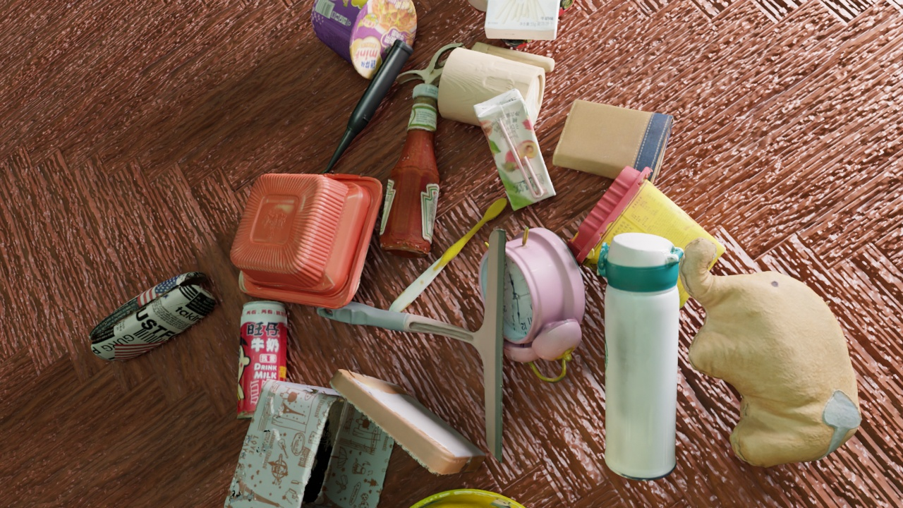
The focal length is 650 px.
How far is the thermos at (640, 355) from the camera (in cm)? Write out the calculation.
Edge pixels: (642, 232), (632, 478)
Physical size across the line of sight ~ 22.7 cm
Size in pixels = sqrt((642 - 632)**2 + (478 - 232)**2) = 246 px
Distance from the camera = focal length * physical size / size in pixels = 650 * 22.7 / 246 = 60.0 cm
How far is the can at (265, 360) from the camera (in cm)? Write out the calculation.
Edge pixels: (254, 301), (251, 417)
Physical size across the line of sight ~ 13.6 cm
Size in pixels = sqrt((254 - 251)**2 + (417 - 301)**2) = 116 px
Distance from the camera = focal length * physical size / size in pixels = 650 * 13.6 / 116 = 76.2 cm
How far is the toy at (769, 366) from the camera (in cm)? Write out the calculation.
Edge pixels: (701, 238), (814, 460)
Physical size across the line of sight ~ 23.0 cm
Size in pixels = sqrt((814 - 701)**2 + (460 - 238)**2) = 249 px
Distance from the camera = focal length * physical size / size in pixels = 650 * 23.0 / 249 = 60.0 cm
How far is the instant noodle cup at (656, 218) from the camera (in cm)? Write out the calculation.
Edge pixels: (569, 246), (724, 246)
Physical size across the line of sight ~ 15.7 cm
Size in pixels = 724 - 569 = 155 px
Distance from the camera = focal length * physical size / size in pixels = 650 * 15.7 / 155 = 65.8 cm
